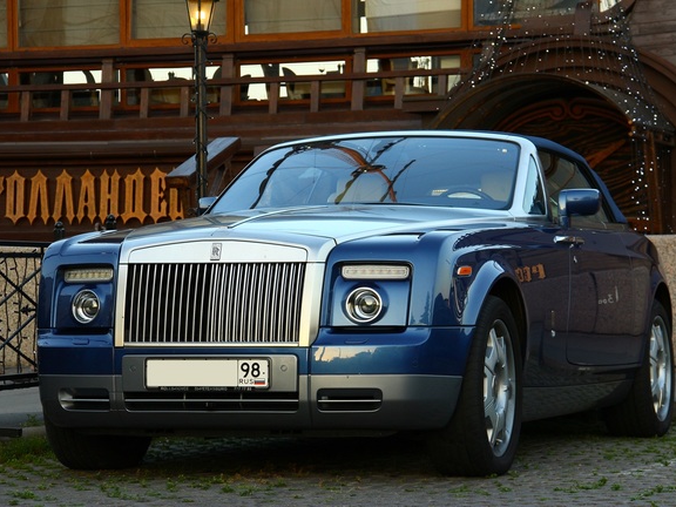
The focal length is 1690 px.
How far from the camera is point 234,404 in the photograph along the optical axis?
708cm

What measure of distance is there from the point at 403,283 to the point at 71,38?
1683cm

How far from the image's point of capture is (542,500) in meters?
6.68

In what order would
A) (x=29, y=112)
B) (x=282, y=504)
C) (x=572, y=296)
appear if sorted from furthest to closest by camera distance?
(x=29, y=112), (x=572, y=296), (x=282, y=504)

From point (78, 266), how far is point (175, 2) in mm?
15734

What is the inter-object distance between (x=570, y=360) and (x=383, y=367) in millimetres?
1838

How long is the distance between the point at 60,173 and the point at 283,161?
1189 cm

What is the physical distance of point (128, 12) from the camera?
897 inches

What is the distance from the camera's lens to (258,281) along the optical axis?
718 cm

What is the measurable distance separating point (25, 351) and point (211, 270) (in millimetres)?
4220

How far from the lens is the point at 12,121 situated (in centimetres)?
2164

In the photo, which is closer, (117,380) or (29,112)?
(117,380)

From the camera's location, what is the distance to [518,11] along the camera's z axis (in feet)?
65.5

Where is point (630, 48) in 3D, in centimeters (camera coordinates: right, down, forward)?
(302, -211, 1740)

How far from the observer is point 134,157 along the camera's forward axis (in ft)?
66.4

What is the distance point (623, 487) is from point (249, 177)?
299 centimetres

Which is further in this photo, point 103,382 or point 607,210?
point 607,210

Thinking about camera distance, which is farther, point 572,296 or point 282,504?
point 572,296

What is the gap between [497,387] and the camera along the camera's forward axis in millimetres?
7487

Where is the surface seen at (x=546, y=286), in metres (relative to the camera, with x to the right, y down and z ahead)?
(1.00, 0.16, 8.12)

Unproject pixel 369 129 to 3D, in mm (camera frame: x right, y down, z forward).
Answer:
(359, -1428, 19482)

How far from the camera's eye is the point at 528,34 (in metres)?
18.9

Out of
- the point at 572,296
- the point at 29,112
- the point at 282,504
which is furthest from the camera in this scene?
the point at 29,112
